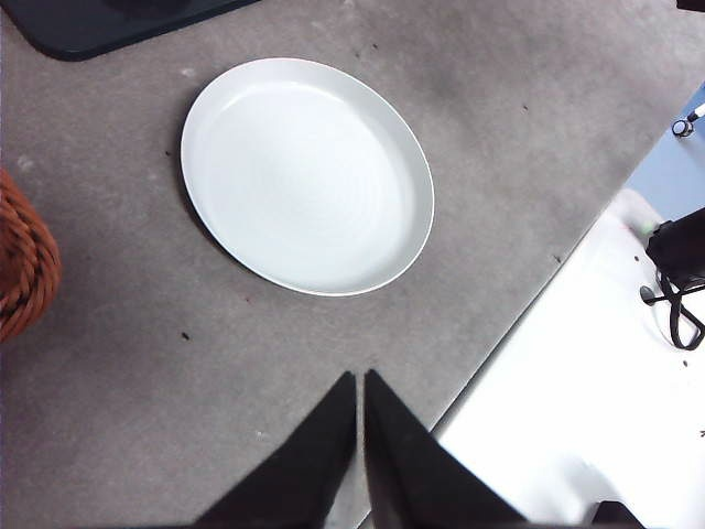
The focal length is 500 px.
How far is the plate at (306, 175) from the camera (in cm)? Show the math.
Actual size ≈ 18.6 cm
Edge pixels: (195, 102), (419, 251)
Size in the image = √((419 − 195)² + (251 − 102)²) = 269 px
Distance = focal length × actual size / size in the image = 500 × 18.6 / 269 = 34.6 cm
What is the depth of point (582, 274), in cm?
45.5
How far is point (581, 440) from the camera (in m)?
0.39
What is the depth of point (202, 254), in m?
0.32
